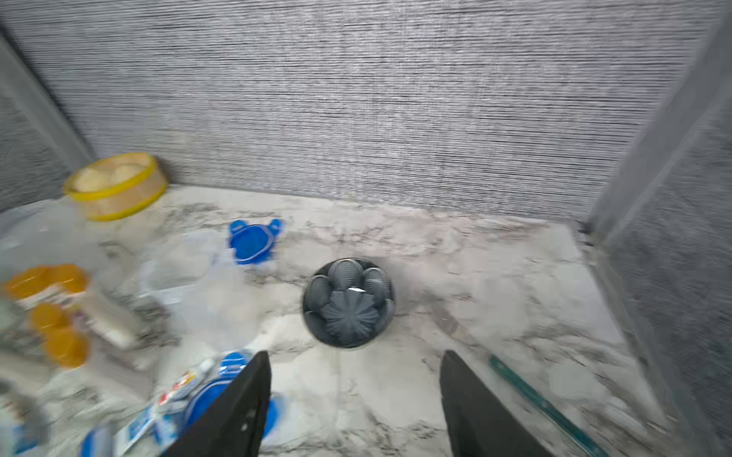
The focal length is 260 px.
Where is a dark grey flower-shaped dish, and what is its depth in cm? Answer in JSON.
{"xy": [349, 307], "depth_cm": 35.6}
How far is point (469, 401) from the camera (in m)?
0.072
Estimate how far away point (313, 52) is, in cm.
39.8
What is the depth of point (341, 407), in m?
0.284
